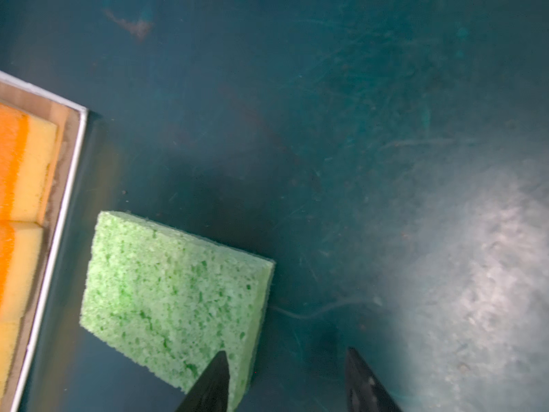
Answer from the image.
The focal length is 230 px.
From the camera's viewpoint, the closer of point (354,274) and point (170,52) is point (354,274).
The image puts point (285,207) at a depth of 0.121 metres.
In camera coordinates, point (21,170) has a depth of 0.161 metres.
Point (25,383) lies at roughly 0.187 metres from the camera.
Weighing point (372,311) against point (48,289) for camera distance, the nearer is point (372,311).
